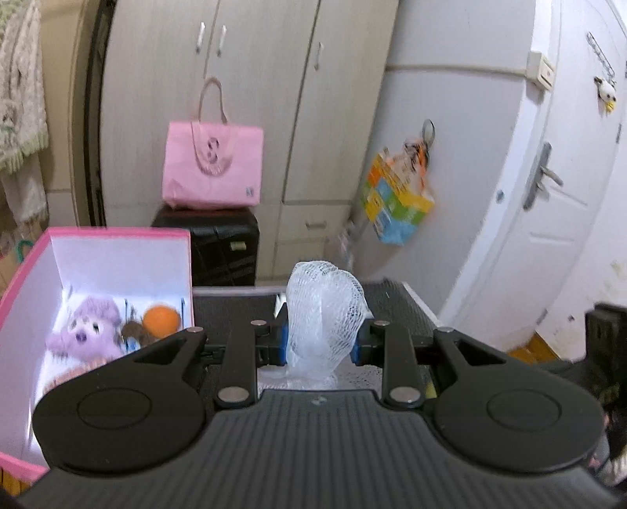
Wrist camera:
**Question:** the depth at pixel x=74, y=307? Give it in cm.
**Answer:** around 28.6 centimeters

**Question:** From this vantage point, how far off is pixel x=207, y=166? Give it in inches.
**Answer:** around 32.9 inches

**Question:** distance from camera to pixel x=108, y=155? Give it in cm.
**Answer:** around 76.2 centimeters

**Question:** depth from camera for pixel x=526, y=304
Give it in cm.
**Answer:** around 105.4 centimeters

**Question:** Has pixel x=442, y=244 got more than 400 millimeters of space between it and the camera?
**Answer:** yes

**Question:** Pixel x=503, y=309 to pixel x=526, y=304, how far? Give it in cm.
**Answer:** around 20.9 centimeters

